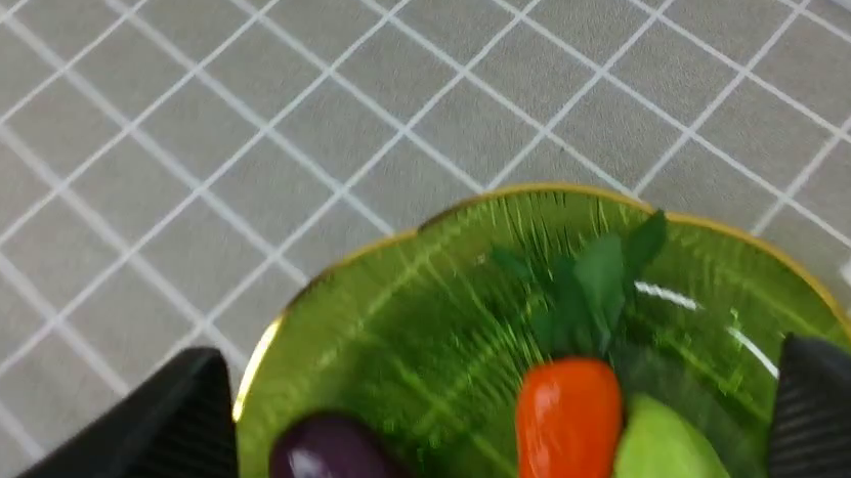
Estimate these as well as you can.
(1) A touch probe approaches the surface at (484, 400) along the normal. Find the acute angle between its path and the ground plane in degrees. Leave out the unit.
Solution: 89
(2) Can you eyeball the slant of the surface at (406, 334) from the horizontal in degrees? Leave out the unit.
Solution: 42
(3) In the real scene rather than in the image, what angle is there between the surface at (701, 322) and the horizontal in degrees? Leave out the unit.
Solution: 33
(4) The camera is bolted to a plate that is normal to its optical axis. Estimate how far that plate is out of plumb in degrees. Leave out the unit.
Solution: 67
